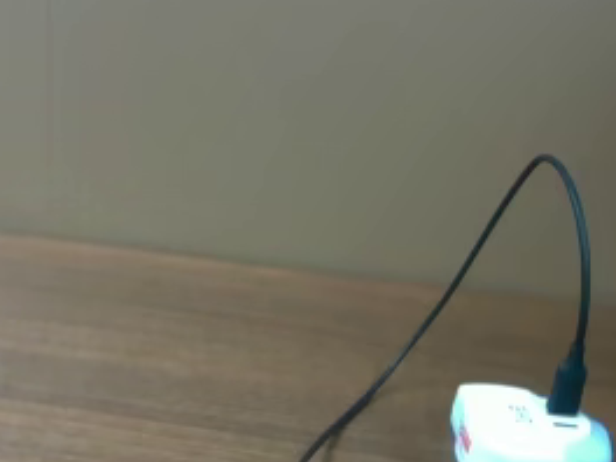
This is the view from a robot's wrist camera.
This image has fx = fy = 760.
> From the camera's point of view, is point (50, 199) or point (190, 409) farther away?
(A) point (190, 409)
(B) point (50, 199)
B
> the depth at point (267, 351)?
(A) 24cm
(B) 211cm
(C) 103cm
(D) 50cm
D
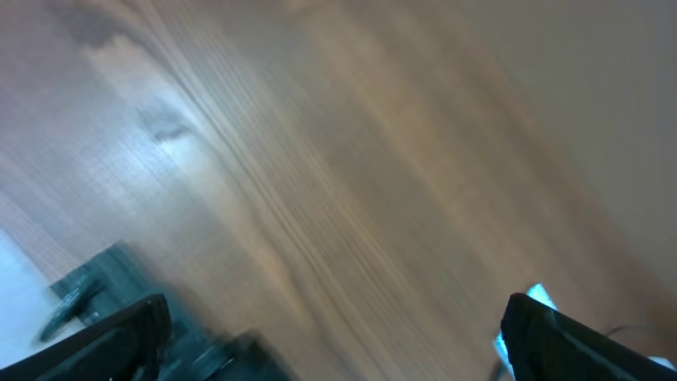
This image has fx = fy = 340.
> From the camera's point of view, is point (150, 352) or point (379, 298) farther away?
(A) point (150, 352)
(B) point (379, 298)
B
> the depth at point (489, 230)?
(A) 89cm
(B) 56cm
B
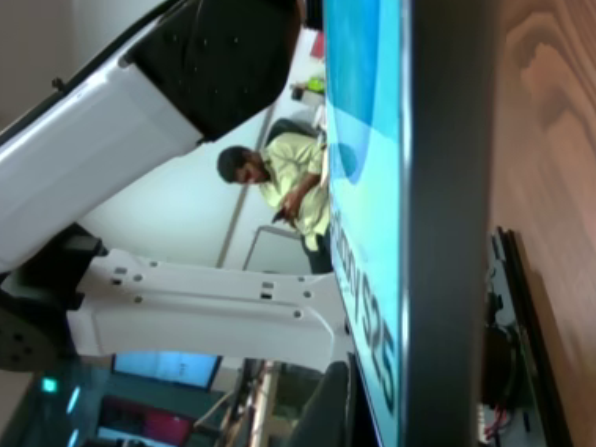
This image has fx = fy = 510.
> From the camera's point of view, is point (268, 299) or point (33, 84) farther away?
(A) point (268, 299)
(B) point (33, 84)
B
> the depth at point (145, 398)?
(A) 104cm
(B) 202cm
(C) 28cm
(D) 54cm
B
